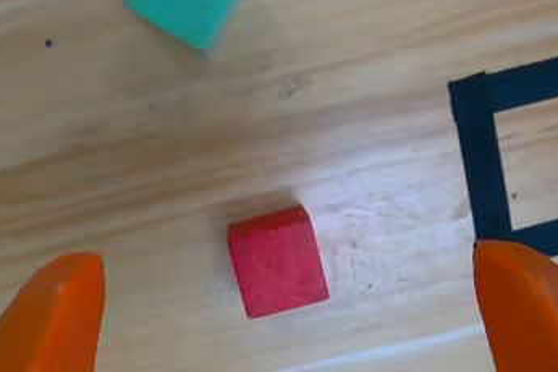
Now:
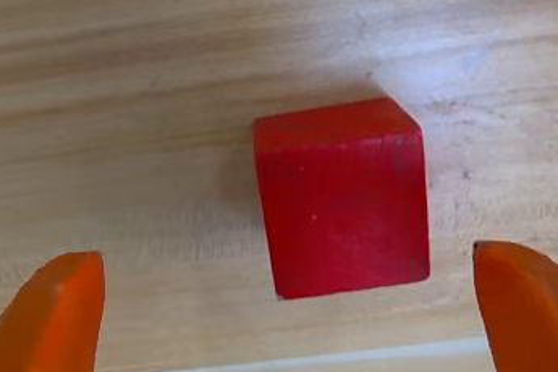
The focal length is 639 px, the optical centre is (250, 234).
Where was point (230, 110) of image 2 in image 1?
[214, 222]
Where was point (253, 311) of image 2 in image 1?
[240, 343]
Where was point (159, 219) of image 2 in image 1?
[179, 289]
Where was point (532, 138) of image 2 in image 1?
[387, 219]
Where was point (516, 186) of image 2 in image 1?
[384, 248]
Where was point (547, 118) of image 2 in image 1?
[393, 208]
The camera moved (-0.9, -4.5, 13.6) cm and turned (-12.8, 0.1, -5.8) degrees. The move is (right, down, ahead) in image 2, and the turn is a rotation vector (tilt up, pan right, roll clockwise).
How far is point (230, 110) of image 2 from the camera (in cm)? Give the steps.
In image 1: (214, 222)
Lens distortion: small
Without the rotation = (214, 222) rotated by (12.8, -0.1, 5.8) degrees = (221, 73)
Parallax in y = 73 - 110 = -37 px
Pixels from centre = 73 - 234 = -161 px
Depth = (focal length · move down - pixels from centre · move ahead) / parallax = (639 · (-4.5) - (-161) · 13.6) / (-37) = (-2875.5 - (-2189.6)) / (-37) = -685.9 / (-37) = 18.5 cm
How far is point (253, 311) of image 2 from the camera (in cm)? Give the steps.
In image 1: (240, 343)
Lens distortion: small
Without the rotation = (240, 343) rotated by (12.8, -0.1, 5.8) degrees = (235, 198)
Parallax in y = 198 - 311 = -113 px
Pixels from centre = 198 - 234 = -36 px
Depth = (focal length · move down - pixels from centre · move ahead) / parallax = (639 · (-4.5) - (-36) · 13.6) / (-113) = (-2875.5 - (-489.6)) / (-113) = -2385.9 / (-113) = 21.1 cm
